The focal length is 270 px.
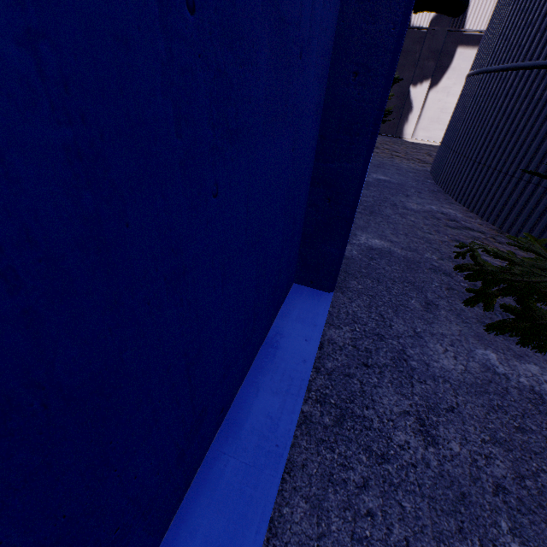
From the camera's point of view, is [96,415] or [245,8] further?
[245,8]

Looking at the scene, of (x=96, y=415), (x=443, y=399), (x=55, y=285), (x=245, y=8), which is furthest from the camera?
(x=443, y=399)

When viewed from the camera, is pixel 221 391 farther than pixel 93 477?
Yes

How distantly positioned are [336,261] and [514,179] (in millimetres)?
4999

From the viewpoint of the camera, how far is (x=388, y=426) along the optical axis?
2094mm

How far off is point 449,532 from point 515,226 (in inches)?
230

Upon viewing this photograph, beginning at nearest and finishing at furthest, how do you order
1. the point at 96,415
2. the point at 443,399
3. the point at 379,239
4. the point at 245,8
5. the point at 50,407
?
the point at 50,407 → the point at 96,415 → the point at 245,8 → the point at 443,399 → the point at 379,239

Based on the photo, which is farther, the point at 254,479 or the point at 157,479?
the point at 254,479

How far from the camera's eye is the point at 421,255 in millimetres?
4449

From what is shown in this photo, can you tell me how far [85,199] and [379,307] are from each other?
3227 millimetres

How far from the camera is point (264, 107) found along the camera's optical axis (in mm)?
1223

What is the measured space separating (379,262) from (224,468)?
3.37m

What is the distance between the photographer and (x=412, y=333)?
2.95 meters

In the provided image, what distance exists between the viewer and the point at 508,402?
7.75 ft

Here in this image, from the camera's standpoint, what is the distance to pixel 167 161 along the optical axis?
2.40 ft

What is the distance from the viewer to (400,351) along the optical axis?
2723mm

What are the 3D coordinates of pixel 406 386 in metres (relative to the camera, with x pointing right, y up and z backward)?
(1.17, -0.99, -2.40)

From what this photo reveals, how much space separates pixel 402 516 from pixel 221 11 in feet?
8.38

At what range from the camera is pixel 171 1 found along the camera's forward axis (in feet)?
2.00

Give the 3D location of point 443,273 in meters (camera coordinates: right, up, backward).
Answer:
(2.51, 0.01, -4.04)

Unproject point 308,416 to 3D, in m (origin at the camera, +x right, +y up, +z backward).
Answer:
(0.27, -1.10, -2.10)

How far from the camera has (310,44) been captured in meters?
1.60

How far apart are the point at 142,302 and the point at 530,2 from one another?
30.0 feet
